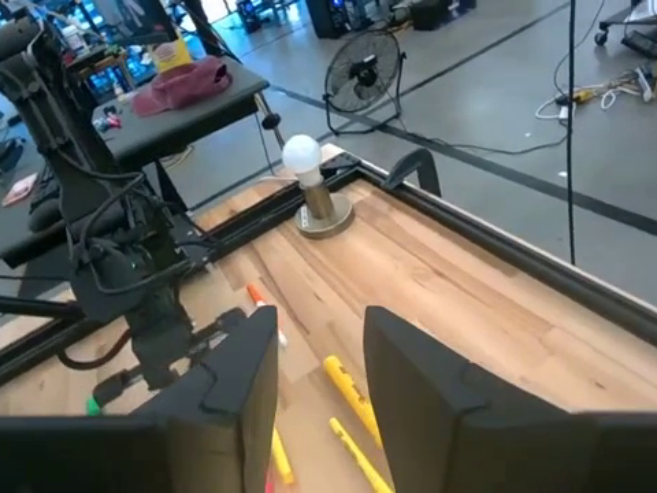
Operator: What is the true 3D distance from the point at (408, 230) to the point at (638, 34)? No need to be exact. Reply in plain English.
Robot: My estimate is 280 centimeters.
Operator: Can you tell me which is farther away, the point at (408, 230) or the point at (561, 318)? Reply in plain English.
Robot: The point at (408, 230), by depth.
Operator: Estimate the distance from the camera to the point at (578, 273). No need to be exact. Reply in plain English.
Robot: It's 49 centimeters away.
